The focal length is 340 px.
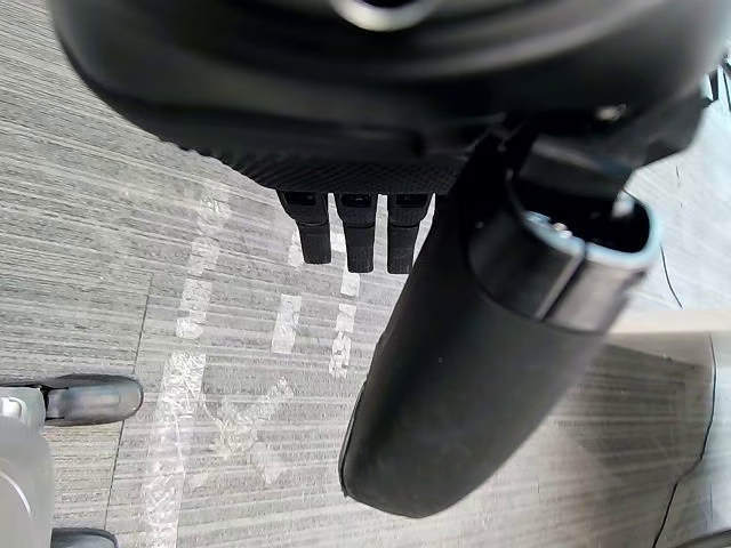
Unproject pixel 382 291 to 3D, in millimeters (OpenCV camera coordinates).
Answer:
(0, 3, 764)

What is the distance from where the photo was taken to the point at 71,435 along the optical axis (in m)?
0.470

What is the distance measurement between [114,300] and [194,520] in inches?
14.43

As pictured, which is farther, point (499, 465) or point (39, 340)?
point (39, 340)

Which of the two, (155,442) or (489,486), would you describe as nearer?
(155,442)

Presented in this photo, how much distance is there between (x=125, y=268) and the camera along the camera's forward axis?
0.517 metres

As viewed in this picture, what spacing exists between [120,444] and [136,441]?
0.065 feet

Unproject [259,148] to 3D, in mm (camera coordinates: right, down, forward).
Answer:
(-20, -24, 57)

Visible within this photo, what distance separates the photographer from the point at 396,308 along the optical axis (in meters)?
0.065

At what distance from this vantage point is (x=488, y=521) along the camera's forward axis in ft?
2.794

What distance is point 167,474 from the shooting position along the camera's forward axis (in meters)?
0.526

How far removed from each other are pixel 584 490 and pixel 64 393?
1.322m

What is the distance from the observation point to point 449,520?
792 mm

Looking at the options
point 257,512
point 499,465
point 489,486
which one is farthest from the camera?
point 489,486

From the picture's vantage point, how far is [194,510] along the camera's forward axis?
53.9cm

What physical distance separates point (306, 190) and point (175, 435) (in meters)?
0.598

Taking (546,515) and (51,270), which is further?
(546,515)

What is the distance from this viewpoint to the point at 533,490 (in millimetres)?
950

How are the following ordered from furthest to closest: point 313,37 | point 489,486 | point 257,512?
1. point 489,486
2. point 257,512
3. point 313,37

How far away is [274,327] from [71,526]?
391 mm

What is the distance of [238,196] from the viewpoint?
24.21 inches

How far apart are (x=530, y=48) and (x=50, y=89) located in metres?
0.721

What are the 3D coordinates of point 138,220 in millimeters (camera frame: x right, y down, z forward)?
(-381, -109, 531)
